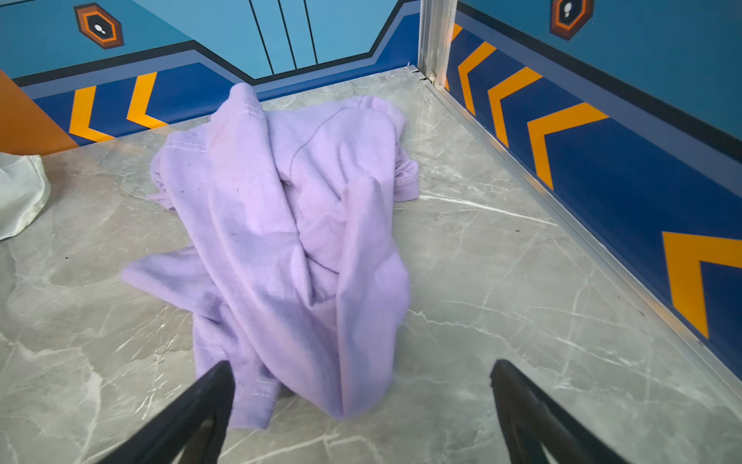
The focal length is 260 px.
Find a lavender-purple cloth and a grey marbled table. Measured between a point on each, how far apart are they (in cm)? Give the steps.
Lavender-purple cloth: pixel (289, 224), depth ~ 19.8 cm
Grey marbled table: pixel (501, 248), depth ~ 21.7 cm
Gap in the image plane ~ 17.3 cm
Depth gap = 21.7 - 19.8 = 1.9 cm
Total distance = sqrt(gap in the image plane**2 + depth gap**2) = sqrt(17.3**2 + 1.9**2) = 17.4 cm
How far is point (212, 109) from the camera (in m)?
0.43
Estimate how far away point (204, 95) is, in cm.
41.7
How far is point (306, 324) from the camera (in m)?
0.16
